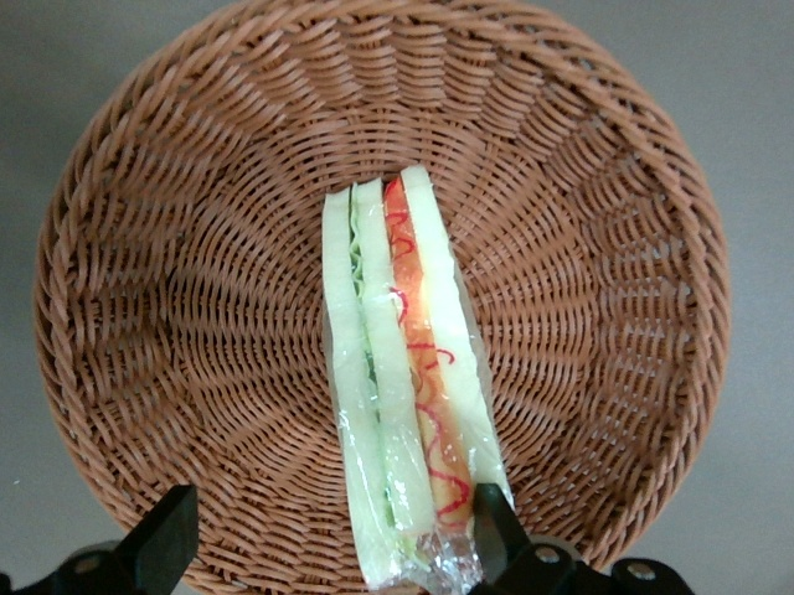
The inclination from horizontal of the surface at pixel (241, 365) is 7 deg.
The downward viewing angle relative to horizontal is 78 deg.
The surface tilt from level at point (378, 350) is 43 deg.
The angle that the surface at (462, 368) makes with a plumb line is 46 deg.
